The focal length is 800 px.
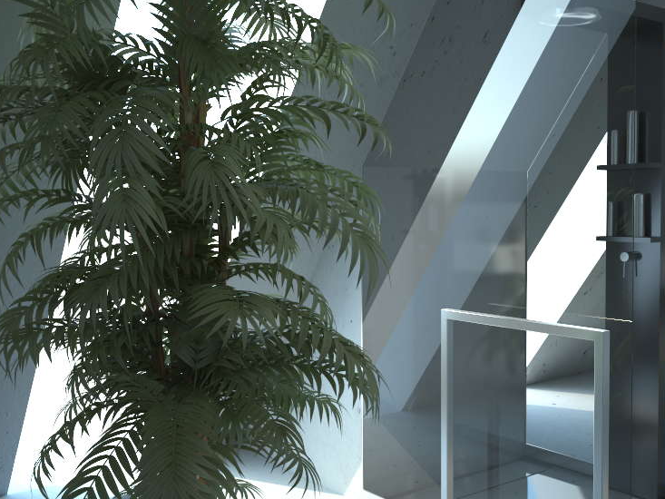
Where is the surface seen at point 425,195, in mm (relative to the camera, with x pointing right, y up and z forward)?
(338, 195, 2896)

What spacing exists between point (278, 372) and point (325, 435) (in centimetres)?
189

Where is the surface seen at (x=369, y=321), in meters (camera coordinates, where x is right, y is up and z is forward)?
(0.15, -0.29, 3.18)

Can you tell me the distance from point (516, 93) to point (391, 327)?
102 centimetres

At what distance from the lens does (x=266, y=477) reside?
360 cm

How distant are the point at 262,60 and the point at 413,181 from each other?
4.35 ft

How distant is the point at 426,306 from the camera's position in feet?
9.56

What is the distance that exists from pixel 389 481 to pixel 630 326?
4.17 feet

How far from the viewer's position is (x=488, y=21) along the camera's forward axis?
2625 mm

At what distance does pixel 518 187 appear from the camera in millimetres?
2549

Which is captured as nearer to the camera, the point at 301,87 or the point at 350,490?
the point at 301,87

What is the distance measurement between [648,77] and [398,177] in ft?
3.67

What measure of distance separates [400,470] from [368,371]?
5.34ft

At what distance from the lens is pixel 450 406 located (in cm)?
267

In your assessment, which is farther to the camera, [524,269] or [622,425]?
[524,269]

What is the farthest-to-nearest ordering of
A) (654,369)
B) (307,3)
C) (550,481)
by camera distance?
(654,369) > (307,3) > (550,481)

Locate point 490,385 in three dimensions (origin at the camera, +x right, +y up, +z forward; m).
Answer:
(0.53, -0.45, 2.68)

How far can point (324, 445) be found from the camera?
11.4ft

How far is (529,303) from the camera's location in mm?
2530

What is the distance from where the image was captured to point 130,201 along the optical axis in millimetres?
1413

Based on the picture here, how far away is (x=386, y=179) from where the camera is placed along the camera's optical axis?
3067 mm

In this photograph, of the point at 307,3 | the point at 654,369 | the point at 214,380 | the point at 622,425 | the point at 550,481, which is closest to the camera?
the point at 214,380

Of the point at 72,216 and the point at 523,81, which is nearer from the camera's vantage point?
the point at 72,216
